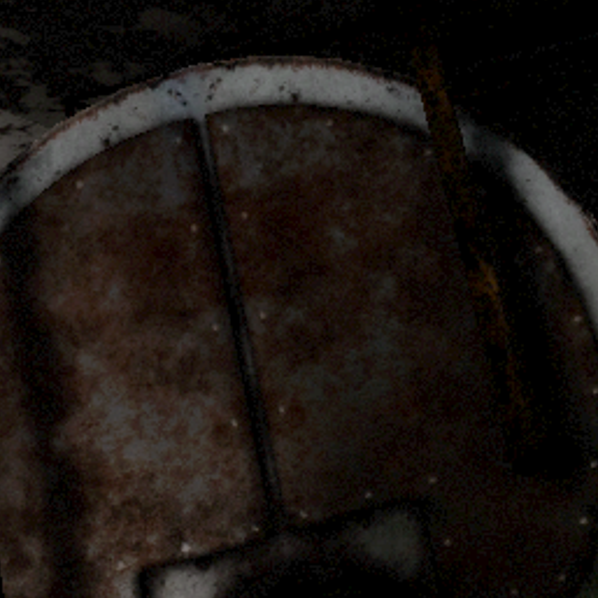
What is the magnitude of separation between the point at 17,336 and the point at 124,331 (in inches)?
19.1

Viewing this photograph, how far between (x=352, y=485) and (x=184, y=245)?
1331mm

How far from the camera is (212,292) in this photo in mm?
3657

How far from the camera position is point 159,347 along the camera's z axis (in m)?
3.71

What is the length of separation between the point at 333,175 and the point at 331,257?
38 centimetres

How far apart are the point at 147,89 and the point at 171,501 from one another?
6.24 feet

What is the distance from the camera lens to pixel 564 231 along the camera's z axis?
10.9 feet

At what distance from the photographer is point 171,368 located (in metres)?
3.70

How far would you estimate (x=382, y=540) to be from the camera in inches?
139

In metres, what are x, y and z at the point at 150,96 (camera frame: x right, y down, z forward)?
(-0.69, -1.01, 3.76)

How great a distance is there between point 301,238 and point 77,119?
1250 mm

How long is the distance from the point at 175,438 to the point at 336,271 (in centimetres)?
102

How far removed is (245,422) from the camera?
3628mm

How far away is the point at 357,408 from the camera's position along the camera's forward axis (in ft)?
11.5

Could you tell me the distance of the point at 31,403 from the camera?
3840mm

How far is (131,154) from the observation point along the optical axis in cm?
374

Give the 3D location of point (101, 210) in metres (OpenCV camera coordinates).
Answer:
(-0.88, -0.45, 3.77)

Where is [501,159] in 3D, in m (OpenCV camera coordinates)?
(0.97, -0.67, 3.39)
